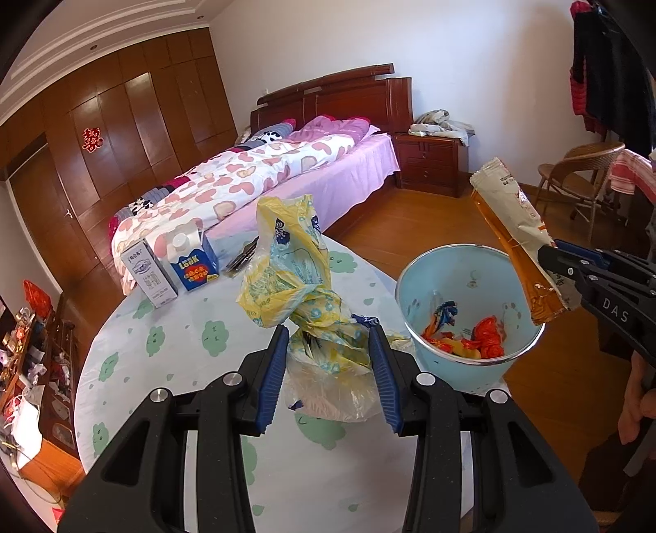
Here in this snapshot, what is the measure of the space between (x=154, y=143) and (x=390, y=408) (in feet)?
12.02

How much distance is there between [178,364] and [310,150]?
131.9 cm

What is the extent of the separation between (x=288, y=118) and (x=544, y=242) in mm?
2776

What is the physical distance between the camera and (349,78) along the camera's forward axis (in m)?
1.78

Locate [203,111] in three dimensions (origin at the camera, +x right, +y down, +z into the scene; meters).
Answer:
(-1.781, -2.258, 2.768)

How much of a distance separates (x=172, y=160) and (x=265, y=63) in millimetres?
1748

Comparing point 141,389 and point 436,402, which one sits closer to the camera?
point 436,402

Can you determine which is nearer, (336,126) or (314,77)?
(336,126)

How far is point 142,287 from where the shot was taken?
0.37 m

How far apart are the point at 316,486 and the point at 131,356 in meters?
0.36

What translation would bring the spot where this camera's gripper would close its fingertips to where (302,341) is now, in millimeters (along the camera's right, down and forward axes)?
(-14, 4, 3)

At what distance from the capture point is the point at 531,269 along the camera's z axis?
6.07 inches

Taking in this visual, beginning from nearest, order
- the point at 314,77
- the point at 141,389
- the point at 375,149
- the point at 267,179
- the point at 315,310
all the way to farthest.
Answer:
1. the point at 315,310
2. the point at 141,389
3. the point at 267,179
4. the point at 375,149
5. the point at 314,77

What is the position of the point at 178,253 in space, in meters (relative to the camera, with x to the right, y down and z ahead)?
(-0.259, -0.029, 0.385)

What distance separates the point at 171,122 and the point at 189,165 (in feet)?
2.30

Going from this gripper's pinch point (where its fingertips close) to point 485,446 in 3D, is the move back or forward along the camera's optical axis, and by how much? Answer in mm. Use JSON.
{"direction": "back", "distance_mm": 82}

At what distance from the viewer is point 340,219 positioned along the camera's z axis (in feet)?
4.99

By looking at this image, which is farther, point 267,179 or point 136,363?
point 267,179

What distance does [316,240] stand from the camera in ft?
0.47

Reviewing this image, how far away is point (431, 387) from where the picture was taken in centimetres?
7.0

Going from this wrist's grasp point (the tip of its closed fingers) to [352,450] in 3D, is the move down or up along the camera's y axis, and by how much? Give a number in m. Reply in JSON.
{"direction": "down", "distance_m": 0.115}

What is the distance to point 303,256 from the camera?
137 mm

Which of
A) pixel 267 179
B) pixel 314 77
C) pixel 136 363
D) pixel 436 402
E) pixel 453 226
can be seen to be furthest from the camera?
pixel 314 77

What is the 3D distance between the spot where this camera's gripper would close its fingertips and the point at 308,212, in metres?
0.07

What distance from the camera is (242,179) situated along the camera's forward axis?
3.727 ft

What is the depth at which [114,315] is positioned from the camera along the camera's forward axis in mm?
398

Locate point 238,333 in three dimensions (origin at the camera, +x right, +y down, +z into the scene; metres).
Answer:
(-0.121, 0.085, 0.316)
